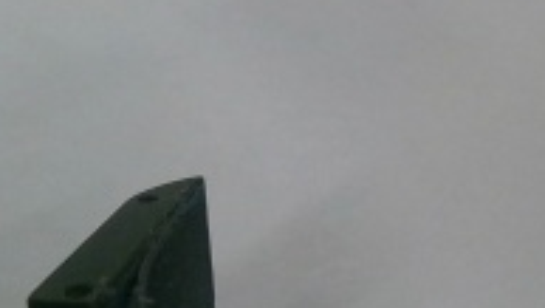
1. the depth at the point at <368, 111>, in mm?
202 mm
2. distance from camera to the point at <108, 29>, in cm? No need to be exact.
19 cm
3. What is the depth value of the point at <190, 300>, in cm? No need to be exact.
9 cm
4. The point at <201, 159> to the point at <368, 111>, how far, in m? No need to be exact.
0.06 m
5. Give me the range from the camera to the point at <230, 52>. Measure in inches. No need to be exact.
8 in
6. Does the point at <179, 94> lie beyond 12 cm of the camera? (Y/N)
Y
